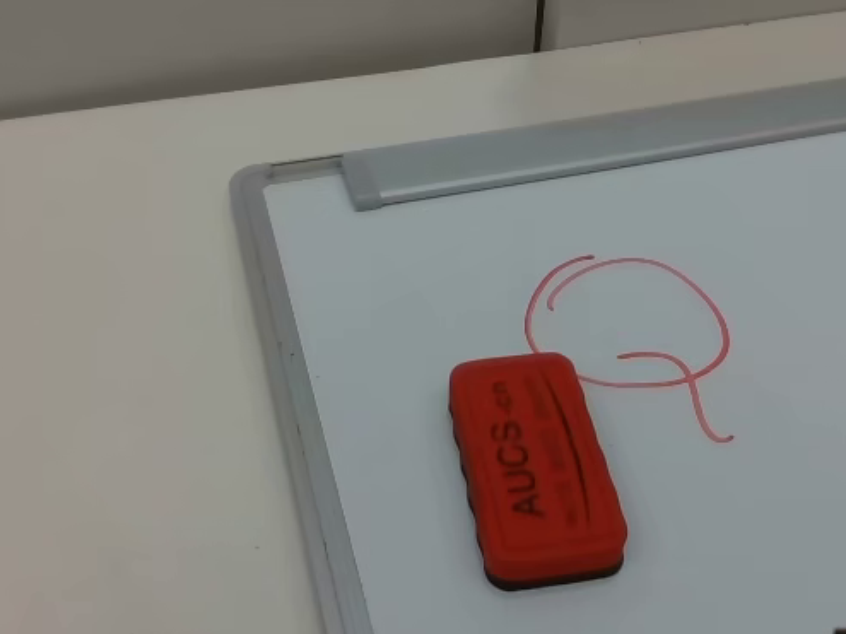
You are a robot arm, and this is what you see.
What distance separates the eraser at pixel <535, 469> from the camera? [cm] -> about 43.3 centimeters
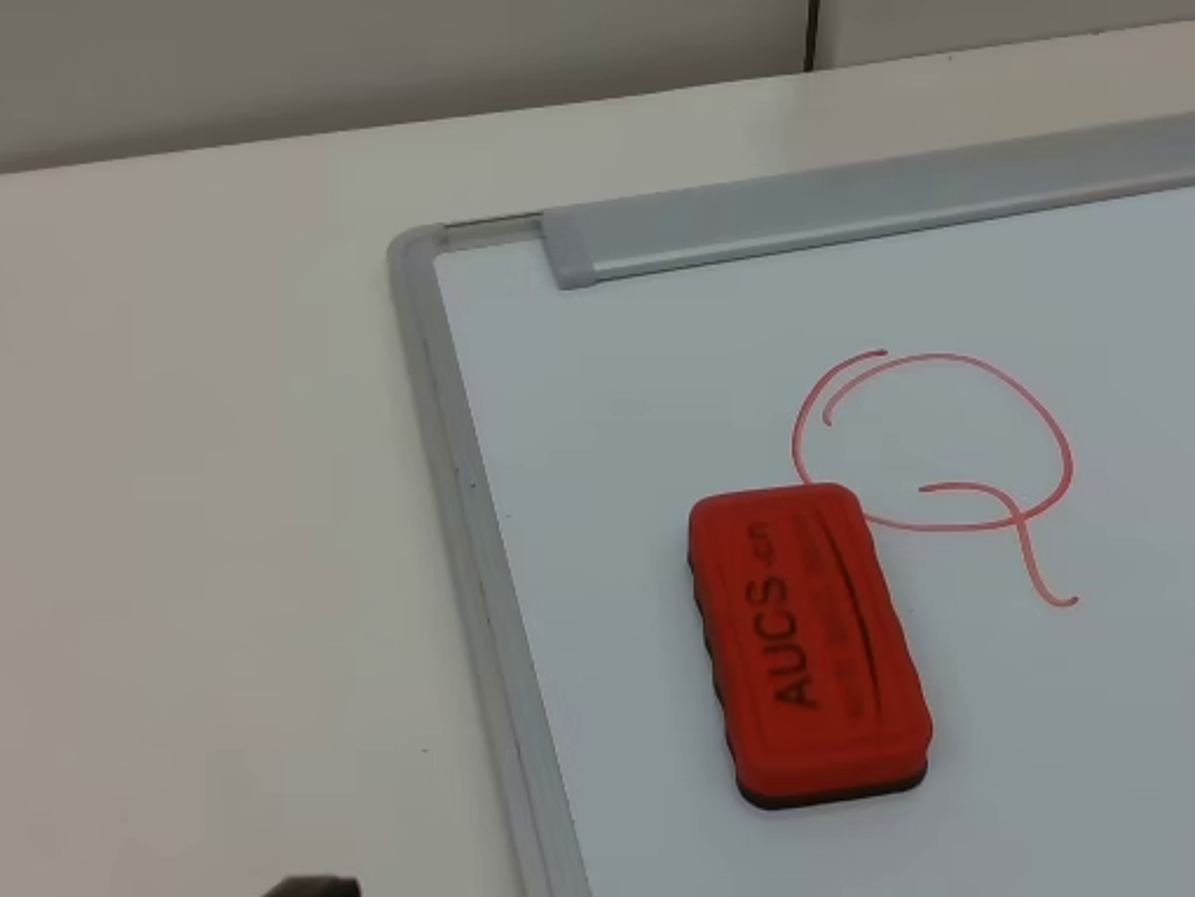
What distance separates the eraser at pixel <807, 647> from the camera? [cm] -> about 43.2 centimeters
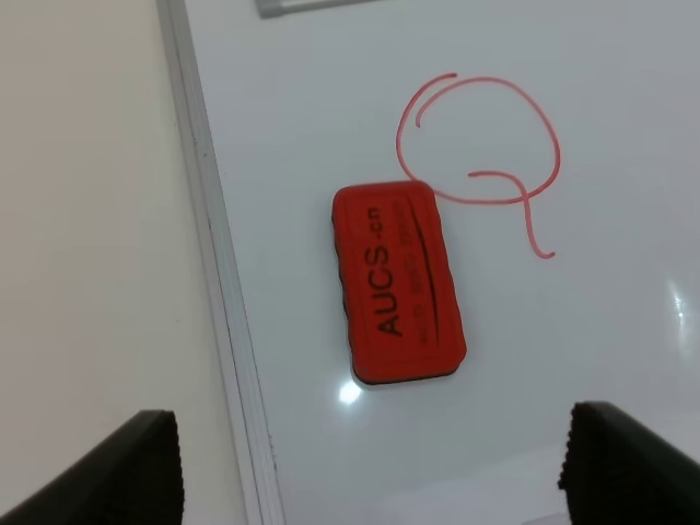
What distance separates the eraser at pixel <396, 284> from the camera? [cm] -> about 35.1 centimeters
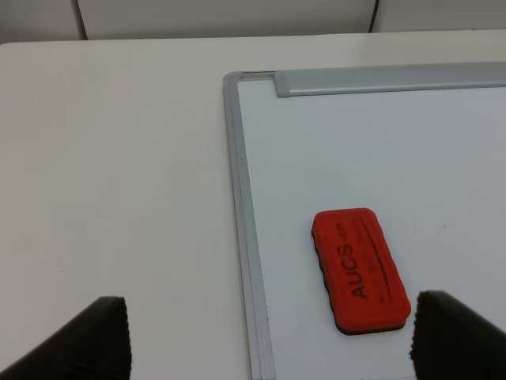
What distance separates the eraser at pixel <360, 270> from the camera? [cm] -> about 39.8 centimeters
